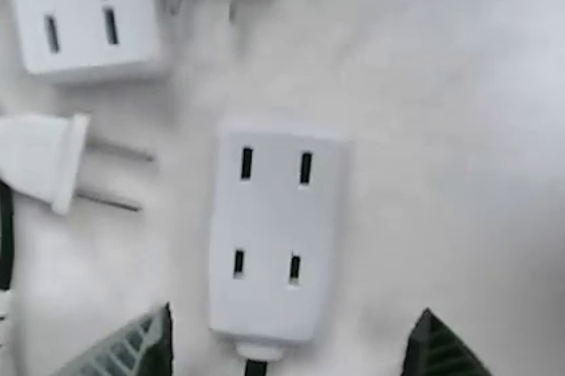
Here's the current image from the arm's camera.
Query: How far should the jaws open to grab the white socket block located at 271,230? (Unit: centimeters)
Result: 2.8 centimeters
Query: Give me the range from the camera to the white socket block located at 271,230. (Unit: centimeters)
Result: 13.4 centimeters
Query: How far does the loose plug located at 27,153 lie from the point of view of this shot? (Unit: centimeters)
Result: 12.9 centimeters
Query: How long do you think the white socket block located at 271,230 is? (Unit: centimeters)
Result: 4.9 centimeters
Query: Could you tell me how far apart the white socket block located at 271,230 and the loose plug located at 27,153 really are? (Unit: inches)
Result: 2.2 inches
